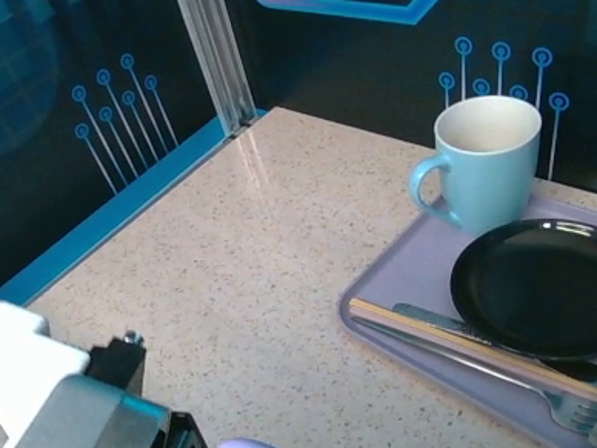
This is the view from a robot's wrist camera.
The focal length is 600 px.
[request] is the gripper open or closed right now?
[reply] Can't tell, only part of the gripper hardware shows at the lower left and its jaws aren't clearly in view.
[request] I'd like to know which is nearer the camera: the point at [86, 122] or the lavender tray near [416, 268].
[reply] the lavender tray near [416, 268]
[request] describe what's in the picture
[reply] A speckled countertop with a tray at the right holding a light blue mug, a black plate, a fork and a long wooden stick, with dark panels with blue circle-and-line graphics behind and part of the robot at the lower left.
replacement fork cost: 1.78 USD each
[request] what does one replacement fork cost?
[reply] 1.78 USD
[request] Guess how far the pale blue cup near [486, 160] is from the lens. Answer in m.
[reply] ~0.491 m
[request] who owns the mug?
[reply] Can't tell who owns it from a photo.
